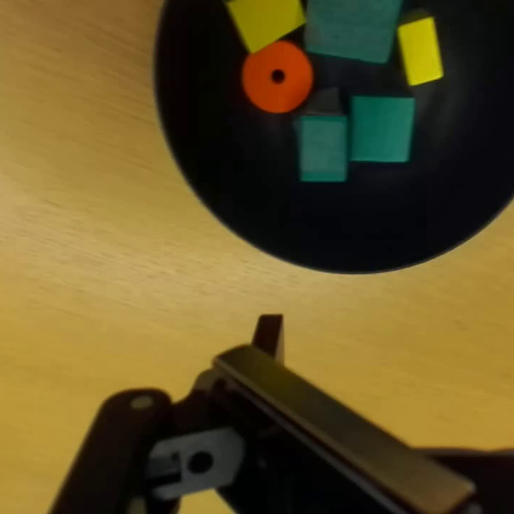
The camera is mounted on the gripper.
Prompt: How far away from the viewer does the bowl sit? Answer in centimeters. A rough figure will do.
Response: about 29 centimetres

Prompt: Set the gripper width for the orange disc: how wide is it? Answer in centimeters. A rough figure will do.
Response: about 4 centimetres

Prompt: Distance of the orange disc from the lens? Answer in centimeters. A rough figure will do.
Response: about 27 centimetres

